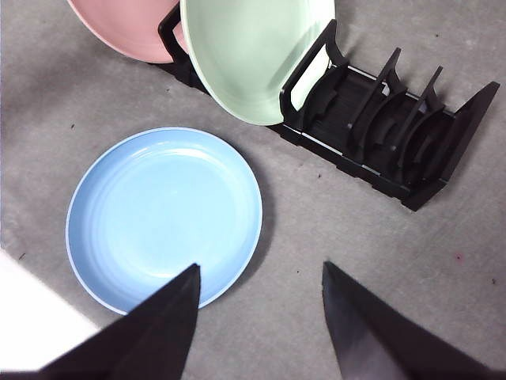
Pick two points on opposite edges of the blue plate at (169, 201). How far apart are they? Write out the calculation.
Actual span ≈ 19.4 cm
Opposite edges: (66, 227), (261, 210)
Apparent span = √((261 - 66)² + (227 - 210)²) = 196 px
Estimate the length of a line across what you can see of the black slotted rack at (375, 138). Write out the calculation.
Actual span ≈ 17.5 cm
Opposite edges: (300, 60), (464, 151)
Apparent span = √((464 - 300)² + (151 - 60)²) = 188 px
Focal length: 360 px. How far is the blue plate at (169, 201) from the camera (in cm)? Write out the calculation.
Depth = focal length × actual span / apparent span = 360 × 19.4 / 196 = 35.6 cm
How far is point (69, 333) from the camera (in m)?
0.35
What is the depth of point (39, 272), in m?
0.38
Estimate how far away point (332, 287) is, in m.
0.10
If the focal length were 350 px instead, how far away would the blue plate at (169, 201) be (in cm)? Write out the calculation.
Depth = focal length × actual span / apparent span = 350 × 19.4 / 196 = 34.6 cm
